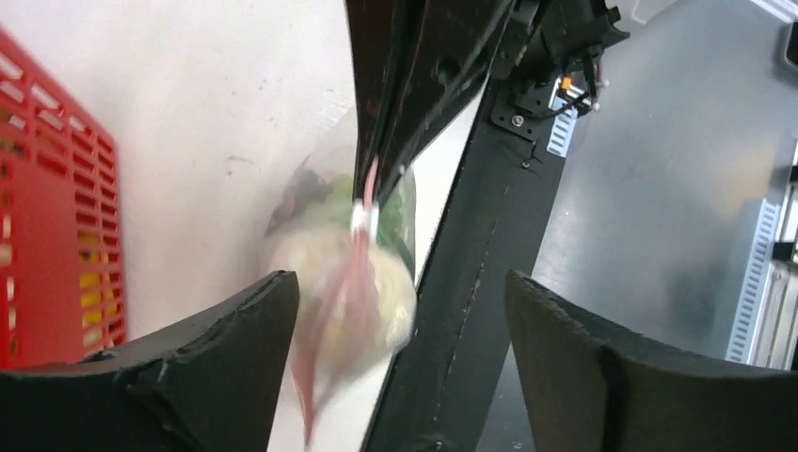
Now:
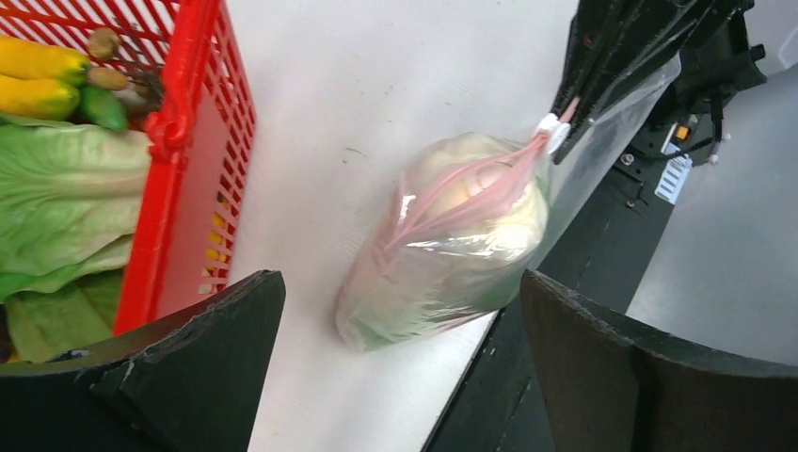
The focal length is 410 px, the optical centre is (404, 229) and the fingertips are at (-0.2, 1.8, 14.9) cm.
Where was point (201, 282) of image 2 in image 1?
[87, 334]
